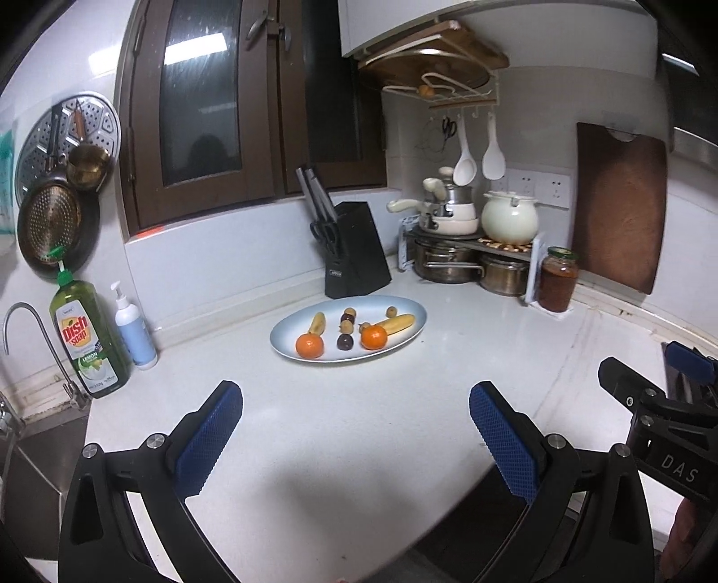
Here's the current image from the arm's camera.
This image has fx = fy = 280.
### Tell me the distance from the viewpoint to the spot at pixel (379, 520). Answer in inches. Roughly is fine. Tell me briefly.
Depth: 8 inches.

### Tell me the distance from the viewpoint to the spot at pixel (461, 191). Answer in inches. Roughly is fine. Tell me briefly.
Depth: 26 inches.

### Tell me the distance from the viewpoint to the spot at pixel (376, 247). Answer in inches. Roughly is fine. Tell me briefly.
Depth: 26 inches.

